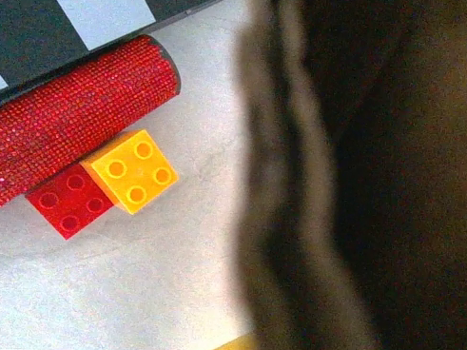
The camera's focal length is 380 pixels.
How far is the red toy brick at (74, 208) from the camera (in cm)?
20.7
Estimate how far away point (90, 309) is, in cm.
23.9
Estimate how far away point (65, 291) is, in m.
0.228
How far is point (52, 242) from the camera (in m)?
0.220
